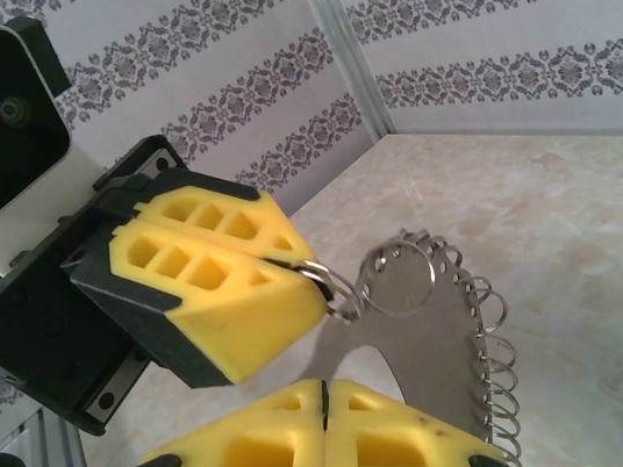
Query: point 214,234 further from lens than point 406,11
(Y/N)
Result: N
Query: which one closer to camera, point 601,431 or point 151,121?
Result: point 601,431
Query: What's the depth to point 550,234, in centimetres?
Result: roughly 47.2 cm
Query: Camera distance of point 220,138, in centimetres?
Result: roughly 77.6 cm
